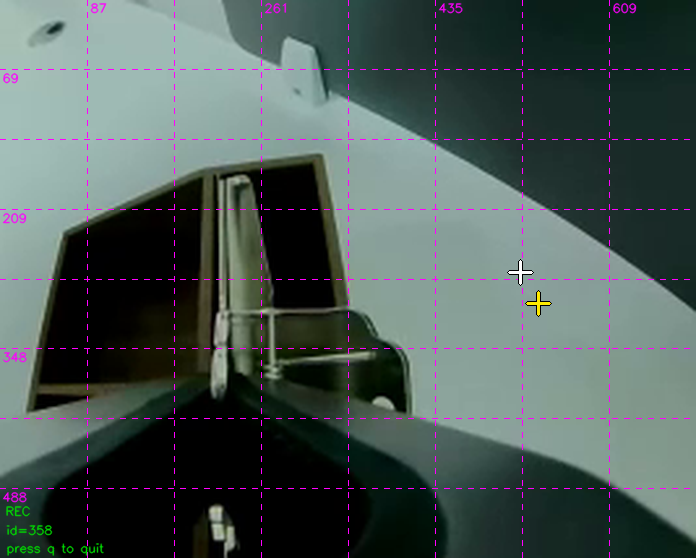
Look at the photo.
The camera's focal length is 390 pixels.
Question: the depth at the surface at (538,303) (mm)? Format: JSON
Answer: {"answer_mm": 276}

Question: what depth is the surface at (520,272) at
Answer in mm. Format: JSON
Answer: {"answer_mm": 284}

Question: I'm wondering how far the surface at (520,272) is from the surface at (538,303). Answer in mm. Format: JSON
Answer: {"answer_mm": 24}

